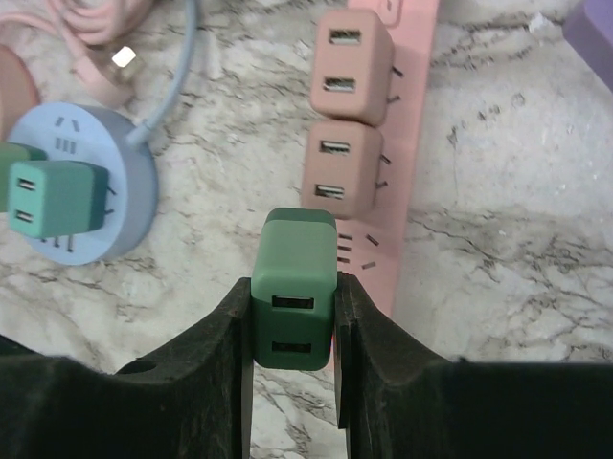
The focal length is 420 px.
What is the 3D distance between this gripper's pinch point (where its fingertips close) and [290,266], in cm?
2.8

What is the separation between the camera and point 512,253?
219 millimetres

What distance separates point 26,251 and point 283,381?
0.765 ft

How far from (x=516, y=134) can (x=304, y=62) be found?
0.124 meters

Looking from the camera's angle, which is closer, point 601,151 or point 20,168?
point 601,151

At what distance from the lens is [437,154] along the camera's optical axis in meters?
0.225

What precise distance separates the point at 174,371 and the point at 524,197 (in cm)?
20.3

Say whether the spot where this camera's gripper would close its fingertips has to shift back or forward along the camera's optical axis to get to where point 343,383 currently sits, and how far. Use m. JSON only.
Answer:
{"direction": "back", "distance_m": 0.058}

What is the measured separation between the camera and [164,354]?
0.080 m

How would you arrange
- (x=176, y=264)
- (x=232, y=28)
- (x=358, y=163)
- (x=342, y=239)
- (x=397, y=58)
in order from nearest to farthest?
(x=358, y=163)
(x=397, y=58)
(x=342, y=239)
(x=232, y=28)
(x=176, y=264)

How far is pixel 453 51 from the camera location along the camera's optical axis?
8.47 inches

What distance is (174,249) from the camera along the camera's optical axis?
0.948 ft

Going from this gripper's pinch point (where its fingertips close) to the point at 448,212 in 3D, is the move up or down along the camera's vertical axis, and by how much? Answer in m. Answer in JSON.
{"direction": "up", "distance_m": 0.029}

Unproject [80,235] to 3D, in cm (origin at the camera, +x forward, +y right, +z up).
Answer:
(27.6, -14.9, -0.4)

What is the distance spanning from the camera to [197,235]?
0.281 metres

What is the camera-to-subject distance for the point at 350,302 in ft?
0.367

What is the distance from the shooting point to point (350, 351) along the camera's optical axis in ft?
0.264

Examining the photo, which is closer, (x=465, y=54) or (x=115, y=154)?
(x=465, y=54)

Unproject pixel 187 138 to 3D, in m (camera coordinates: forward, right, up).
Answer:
(0.274, -0.078, 0.060)

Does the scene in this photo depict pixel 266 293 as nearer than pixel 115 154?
Yes

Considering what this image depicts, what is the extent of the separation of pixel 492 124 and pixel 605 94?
0.052 meters

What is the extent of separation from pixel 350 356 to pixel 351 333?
1.5 cm

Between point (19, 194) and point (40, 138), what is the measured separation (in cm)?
6.8

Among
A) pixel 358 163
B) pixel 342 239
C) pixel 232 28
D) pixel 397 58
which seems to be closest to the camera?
pixel 358 163

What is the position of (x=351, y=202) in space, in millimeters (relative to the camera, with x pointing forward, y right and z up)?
(169, 18, 11)

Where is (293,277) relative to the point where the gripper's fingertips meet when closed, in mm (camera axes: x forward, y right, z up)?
(-30, -1, 5)

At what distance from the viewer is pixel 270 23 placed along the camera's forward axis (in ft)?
0.803
